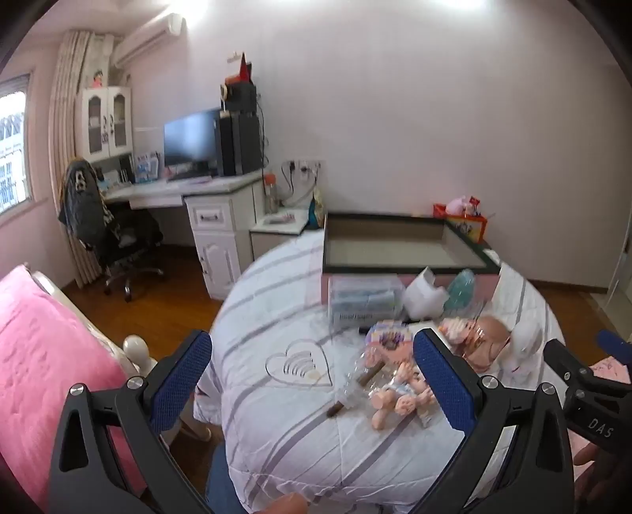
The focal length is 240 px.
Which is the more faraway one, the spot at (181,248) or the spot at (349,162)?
spot at (181,248)
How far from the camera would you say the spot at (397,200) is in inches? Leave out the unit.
57.6
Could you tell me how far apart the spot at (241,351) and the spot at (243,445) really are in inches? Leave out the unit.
4.2
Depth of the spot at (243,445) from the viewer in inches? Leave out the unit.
6.2
